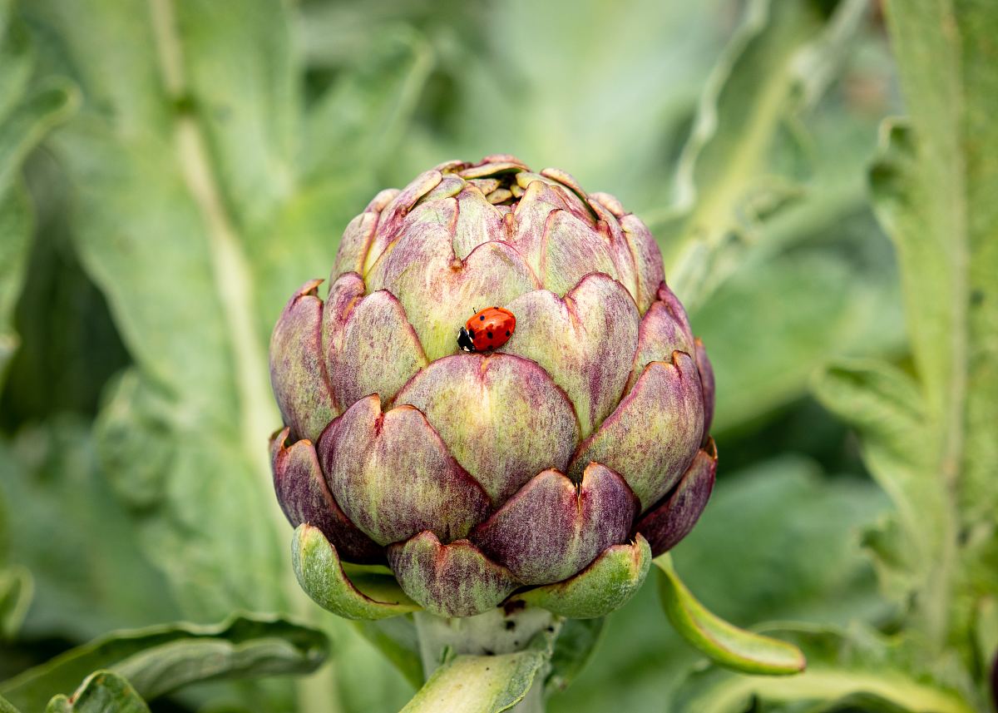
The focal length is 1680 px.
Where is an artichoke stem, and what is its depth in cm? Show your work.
Pixel: (488, 640)
Endpoints: (416, 631), (550, 640)
Size in the image = √((550 - 416)² + (640 - 631)²) = 134 px
True size ≈ 1.9 cm
Depth = focal length × true size / size in the image = 1680 × 1.9 / 134 = 23.8 cm
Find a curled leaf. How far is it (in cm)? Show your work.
Pixel: (723, 632)
Endpoints: (659, 590), (792, 674)
Size in the image = √((792 - 659)² + (674 - 590)²) = 157 px
True size ≈ 2.2 cm
Depth = focal length × true size / size in the image = 1680 × 2.2 / 157 = 23.5 cm
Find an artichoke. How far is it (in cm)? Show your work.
Pixel: (490, 419)
Endpoints: (402, 611), (574, 180)
Size in the image = √((574 - 402)² + (611 - 180)²) = 464 px
True size ≈ 5.9 cm
Depth = focal length × true size / size in the image = 1680 × 5.9 / 464 = 21.4 cm
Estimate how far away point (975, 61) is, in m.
0.282
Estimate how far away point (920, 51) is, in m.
0.281
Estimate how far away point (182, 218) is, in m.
0.334
